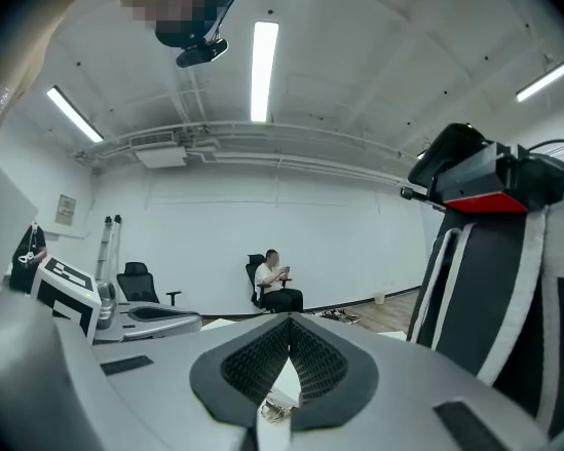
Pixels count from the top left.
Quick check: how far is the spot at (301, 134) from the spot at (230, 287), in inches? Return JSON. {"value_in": 120.7}
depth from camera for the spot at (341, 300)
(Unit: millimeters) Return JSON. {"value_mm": 2816}
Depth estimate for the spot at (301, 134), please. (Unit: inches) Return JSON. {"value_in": 106.4}
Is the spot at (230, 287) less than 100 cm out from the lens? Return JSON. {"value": false}
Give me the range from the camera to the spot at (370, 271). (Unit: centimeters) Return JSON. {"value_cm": 300.9}
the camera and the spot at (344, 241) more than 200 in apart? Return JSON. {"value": false}
